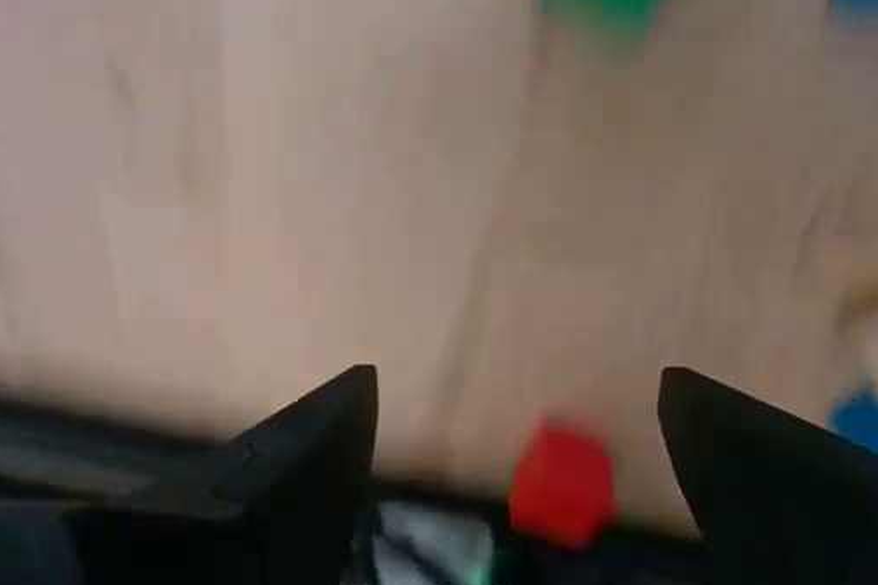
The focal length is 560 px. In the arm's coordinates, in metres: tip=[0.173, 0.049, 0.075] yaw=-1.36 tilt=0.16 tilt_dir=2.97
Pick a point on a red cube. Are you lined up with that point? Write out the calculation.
Red cube: pixel (563, 482)
Going straight down, the gripper lands at: (516, 235)
Offset right in the image ≈ 0.020 m
Offset up in the image ≈ -0.090 m
Image right, in the arm's axes = (cos(yaw), sin(yaw)) = (cos(-1.36), sin(-1.36)) = (0.209, -0.978)
Image up, in the arm's axes = (-sin(yaw), cos(yaw)) = (0.978, 0.209)
Move = offset right · image right + offset up · image up = 0.020 · (0.209, -0.978) + (-0.090) · (0.978, 0.209) = (-0.084, -0.038) m
Goal = tip + move = (0.173, 0.049) + (-0.084, -0.038) = (0.089, 0.011) m
Distance to move = √((-0.084)² + (-0.038)²) = 0.092 m
Lined up (within 0.02 m)? 0.092 ≥ 0.02, so no
